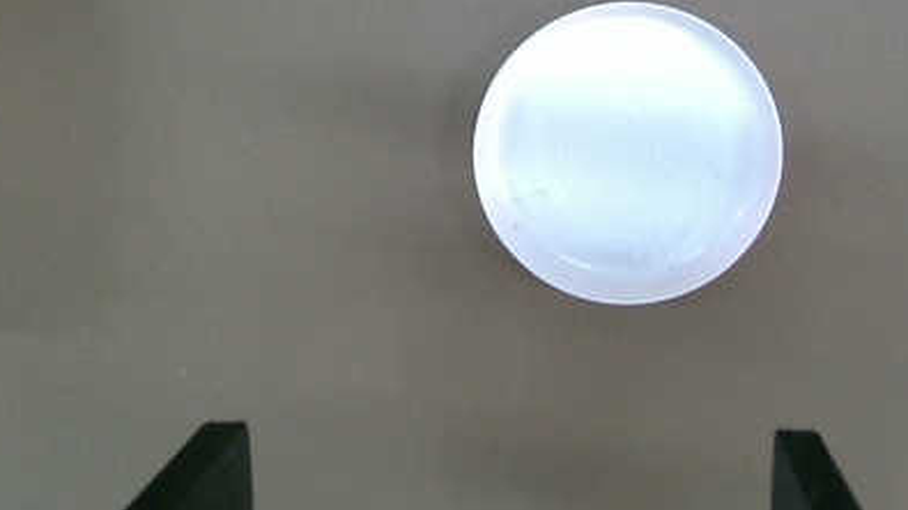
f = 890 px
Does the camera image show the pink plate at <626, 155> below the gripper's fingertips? Nope
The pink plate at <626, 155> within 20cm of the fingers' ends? Nope
